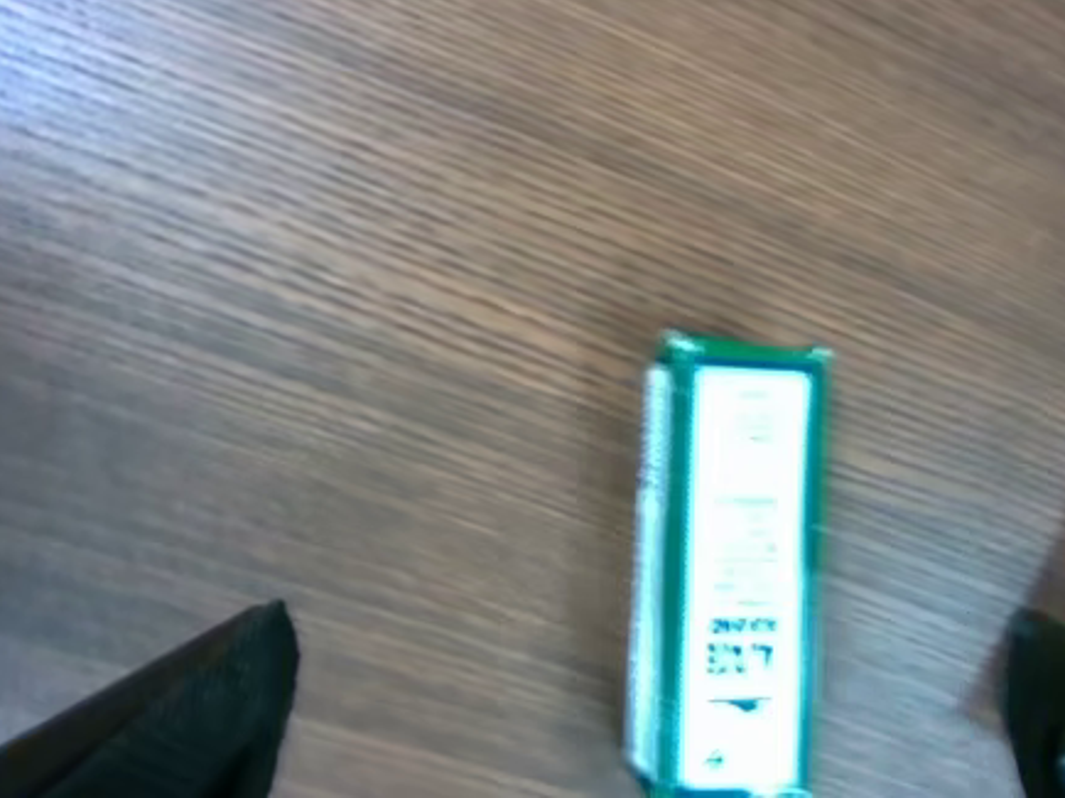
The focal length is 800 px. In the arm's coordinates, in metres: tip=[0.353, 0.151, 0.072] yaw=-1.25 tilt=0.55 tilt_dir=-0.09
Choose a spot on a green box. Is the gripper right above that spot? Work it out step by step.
Green box: pixel (722, 634)
Spot straight below the gripper: (558, 535)
Gap right in the image ~ 0.024 m
Gap up in the image ~ -0.012 m
Image right, in the arm's axes = (cos(yaw), sin(yaw)) = (cos(-1.25), sin(-1.25)) = (0.315, -0.949)
Image up, in the arm's axes = (-sin(yaw), cos(yaw)) = (0.949, 0.315)
Move = gap right * image right + gap up * image up = 0.024 * (0.315, -0.949) + (-0.012) * (0.949, 0.315) = (-0.004, -0.027) m
Target = tip + move = (0.353, 0.151) + (-0.004, -0.027) = (0.349, 0.124) m
Distance to move = sqrt((-0.004)**2 + (-0.027)**2) = 0.027 m
Lined up (within 0.02 m)? 0.027 >= 0.02, so no
